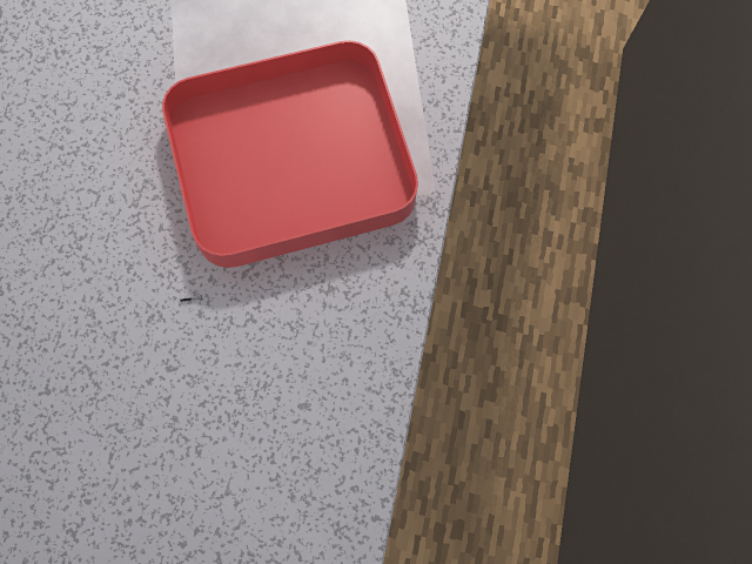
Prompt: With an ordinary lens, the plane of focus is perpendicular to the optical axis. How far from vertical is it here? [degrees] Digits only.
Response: 73

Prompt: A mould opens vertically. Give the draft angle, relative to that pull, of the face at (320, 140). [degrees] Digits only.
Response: 90

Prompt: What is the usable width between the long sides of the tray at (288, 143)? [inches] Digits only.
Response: 7.9

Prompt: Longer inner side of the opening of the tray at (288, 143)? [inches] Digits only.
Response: 9.0

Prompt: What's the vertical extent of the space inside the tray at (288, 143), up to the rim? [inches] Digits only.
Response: 1.4

